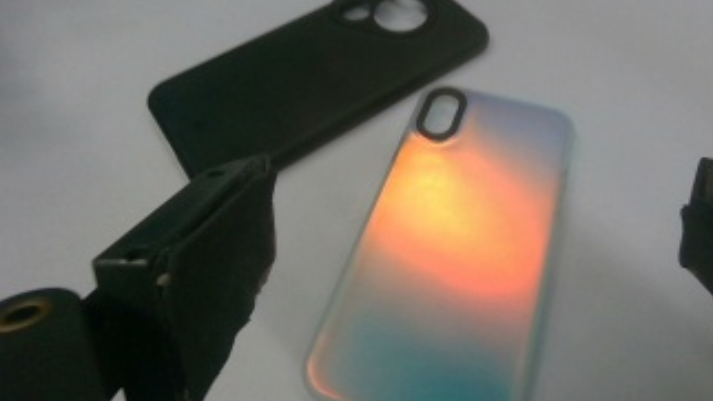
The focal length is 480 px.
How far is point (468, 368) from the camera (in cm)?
16.9
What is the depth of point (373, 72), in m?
0.235
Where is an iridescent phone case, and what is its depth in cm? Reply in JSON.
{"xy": [459, 244], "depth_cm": 19.4}
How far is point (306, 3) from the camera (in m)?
0.279
